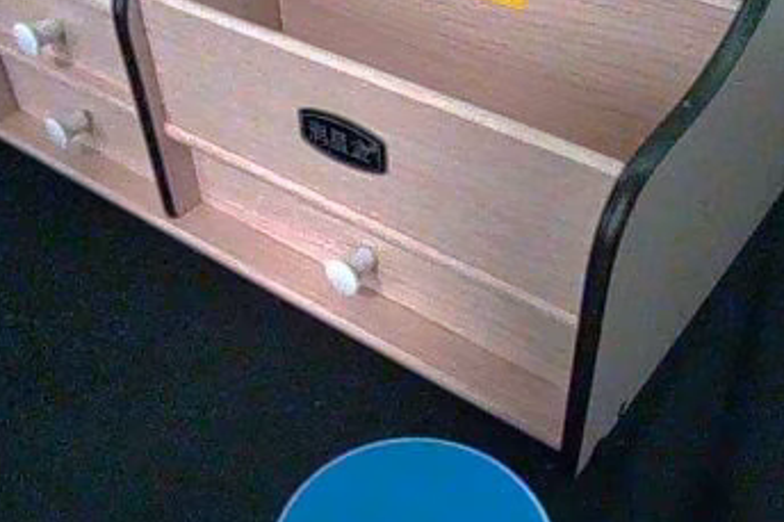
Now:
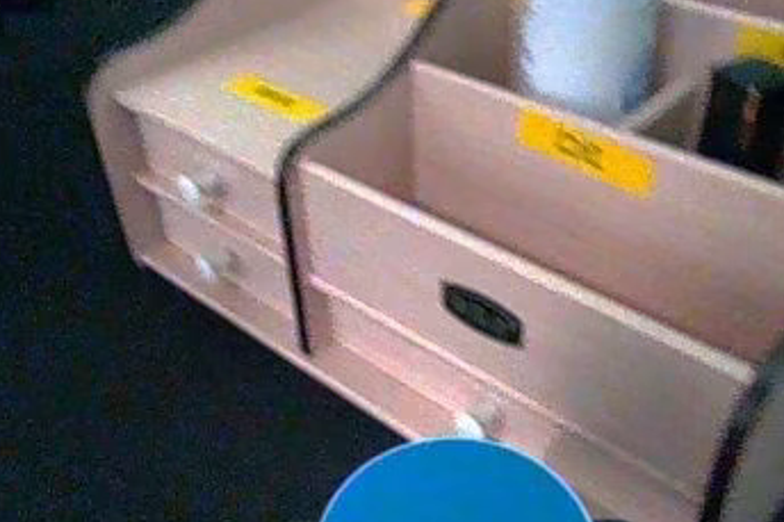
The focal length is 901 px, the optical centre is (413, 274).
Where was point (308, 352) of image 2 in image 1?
[174, 214]
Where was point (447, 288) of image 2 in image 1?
[306, 115]
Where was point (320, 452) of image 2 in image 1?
[186, 317]
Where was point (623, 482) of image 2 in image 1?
[505, 319]
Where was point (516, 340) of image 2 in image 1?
[382, 167]
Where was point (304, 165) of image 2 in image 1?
out of view
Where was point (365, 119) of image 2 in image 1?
out of view
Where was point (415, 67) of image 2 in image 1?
out of view
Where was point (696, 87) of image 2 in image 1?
out of view
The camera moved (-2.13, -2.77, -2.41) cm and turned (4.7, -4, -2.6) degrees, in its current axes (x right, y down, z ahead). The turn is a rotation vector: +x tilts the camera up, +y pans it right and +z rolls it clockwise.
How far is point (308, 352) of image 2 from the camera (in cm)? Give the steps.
Same point in image 1: (174, 214)
Lens distortion: small
Without the rotation = (174, 214) rotated by (-4.7, 4, 2.6) degrees = (242, 279)
Parallax in y = 279 − 352 = -73 px
Pixels from centre = 279 − 274 = 5 px
Depth = (focal length × move down − pixels from centre × move ahead) / parallax = (901 × (-2.77) − 5 × (-2.41)) / (-73) = (-2495.77 − (-12.05)) / (-73) = -2483.72 / (-73) = 34.0 cm
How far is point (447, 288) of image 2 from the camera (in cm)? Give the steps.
Same point in image 1: (306, 115)
Lens distortion: small
Without the rotation = (306, 115) rotated by (-4.7, 4, 2.6) degrees = (376, 188)
Parallax in y = 188 − 288 = -100 px
Pixels from centre = 188 − 274 = -86 px
Depth = (focal length × move down − pixels from centre × move ahead) / parallax = (901 × (-2.77) − (-86) × (-2.41)) / (-100) = (-2495.77 − 207.26) / (-100) = -2703.03 / (-100) = 27.0 cm
